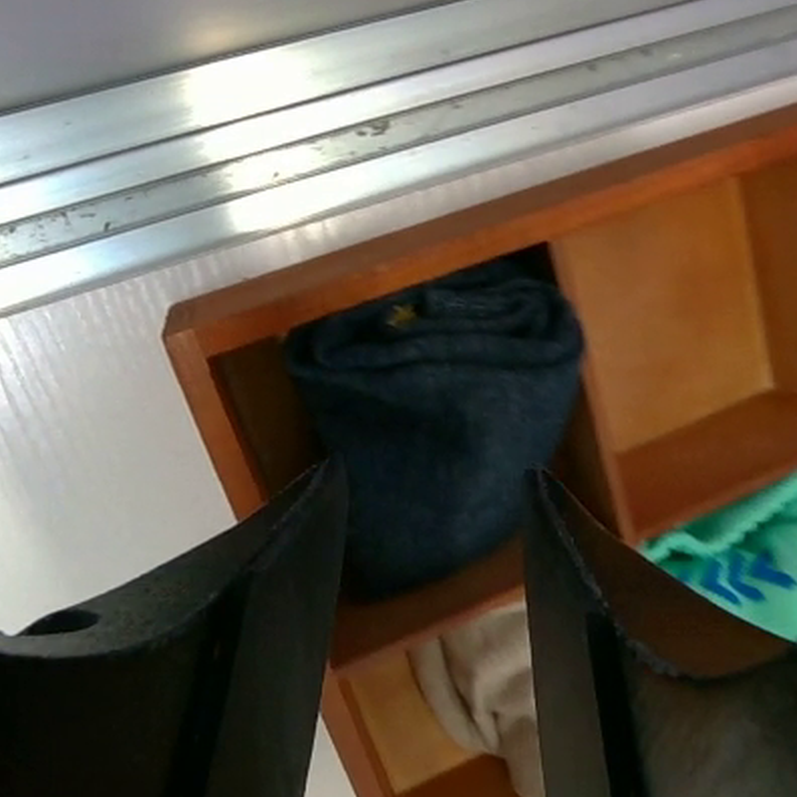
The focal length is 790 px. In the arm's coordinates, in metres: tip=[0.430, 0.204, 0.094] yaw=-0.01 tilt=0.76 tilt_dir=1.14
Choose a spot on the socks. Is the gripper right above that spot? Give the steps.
Socks: at (433, 395)
Spot straight below the gripper: (386, 439)
Error right in the image ≈ 0.010 m
Error up in the image ≈ 0.010 m
Image right, in the arm's axes = (cos(yaw), sin(yaw)) = (cos(-0.01), sin(-0.01)) = (1.000, -0.010)
Image up, in the arm's axes = (-sin(yaw), cos(yaw)) = (0.010, 1.000)
Move = error right × image right + error up × image up = 0.010 × (1.000, -0.010) + 0.010 × (0.010, 1.000) = (0.010, 0.010) m
Goal = tip + move = (0.430, 0.204) + (0.010, 0.010) = (0.440, 0.214) m
Distance to move = √(0.010² + 0.010²) = 0.014 m
Lined up (within 0.02 m)? 0.014 < 0.02, so yes
